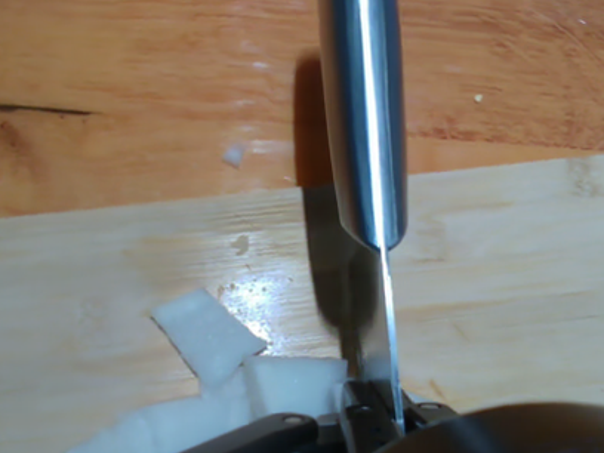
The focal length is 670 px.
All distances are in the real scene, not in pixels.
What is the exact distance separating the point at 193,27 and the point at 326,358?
160mm

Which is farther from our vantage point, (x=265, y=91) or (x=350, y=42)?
(x=265, y=91)

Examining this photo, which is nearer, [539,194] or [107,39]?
[539,194]

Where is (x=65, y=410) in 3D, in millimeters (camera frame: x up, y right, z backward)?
(-68, -86, -239)

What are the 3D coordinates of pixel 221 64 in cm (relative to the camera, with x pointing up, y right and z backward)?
(7.2, -3.6, -29.9)

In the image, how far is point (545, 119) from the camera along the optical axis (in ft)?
0.988

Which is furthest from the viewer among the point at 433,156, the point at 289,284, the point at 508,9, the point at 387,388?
the point at 508,9

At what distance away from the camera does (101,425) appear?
0.239 m

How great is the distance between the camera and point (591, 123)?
30.2 cm

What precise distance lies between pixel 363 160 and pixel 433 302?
3.90 inches

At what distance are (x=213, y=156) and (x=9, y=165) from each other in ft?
0.286

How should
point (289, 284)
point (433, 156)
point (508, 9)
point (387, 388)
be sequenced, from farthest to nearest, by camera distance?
1. point (508, 9)
2. point (433, 156)
3. point (289, 284)
4. point (387, 388)

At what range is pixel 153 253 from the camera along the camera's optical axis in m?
0.256

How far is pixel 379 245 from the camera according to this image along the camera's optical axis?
0.582 ft

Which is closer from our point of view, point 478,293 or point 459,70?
point 478,293

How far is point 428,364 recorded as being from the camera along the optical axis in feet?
0.830

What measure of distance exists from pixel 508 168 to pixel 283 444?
0.585 ft

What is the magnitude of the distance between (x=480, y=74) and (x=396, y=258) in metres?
0.099

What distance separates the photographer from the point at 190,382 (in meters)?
0.244

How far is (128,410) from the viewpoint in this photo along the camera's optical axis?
24.1 cm

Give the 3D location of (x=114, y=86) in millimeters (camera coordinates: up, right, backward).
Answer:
(62, -83, -292)

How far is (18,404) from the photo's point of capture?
0.238 metres

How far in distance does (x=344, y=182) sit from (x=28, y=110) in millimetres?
171
